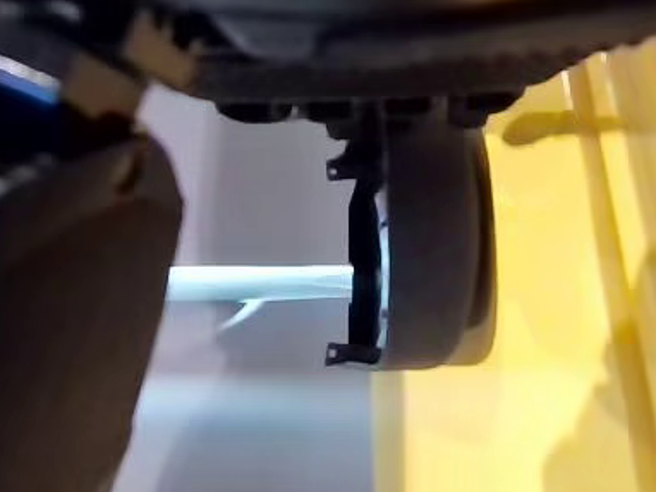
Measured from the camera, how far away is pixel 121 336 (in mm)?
61

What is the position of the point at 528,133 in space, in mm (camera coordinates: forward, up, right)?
(121, 26, 46)

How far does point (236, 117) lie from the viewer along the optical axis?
4.02 inches

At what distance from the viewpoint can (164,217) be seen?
0.201 feet

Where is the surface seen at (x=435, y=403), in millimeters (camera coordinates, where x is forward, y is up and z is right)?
(167, -49, 33)

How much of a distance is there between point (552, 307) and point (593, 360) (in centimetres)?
1.5

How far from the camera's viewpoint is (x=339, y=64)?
0.192 feet

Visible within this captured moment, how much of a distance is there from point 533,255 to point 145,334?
0.316ft

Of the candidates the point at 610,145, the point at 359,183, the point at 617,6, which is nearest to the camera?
the point at 617,6

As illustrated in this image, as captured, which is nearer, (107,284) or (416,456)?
(107,284)

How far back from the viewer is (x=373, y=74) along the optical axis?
65mm

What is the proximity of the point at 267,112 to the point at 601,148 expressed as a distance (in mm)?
69

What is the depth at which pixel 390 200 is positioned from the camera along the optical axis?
12.8 cm

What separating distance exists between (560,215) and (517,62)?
0.214ft

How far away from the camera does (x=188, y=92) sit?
64 millimetres

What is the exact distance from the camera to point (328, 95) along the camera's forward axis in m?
0.07

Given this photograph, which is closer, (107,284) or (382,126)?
(107,284)

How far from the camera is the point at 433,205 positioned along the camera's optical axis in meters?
0.13

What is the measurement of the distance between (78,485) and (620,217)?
10.7cm

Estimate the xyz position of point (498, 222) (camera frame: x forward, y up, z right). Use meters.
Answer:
(0.139, 0.006, 0.045)

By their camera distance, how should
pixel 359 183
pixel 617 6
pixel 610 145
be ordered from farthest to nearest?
pixel 359 183
pixel 610 145
pixel 617 6

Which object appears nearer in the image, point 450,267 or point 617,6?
point 617,6

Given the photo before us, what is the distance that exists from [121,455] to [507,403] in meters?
0.10
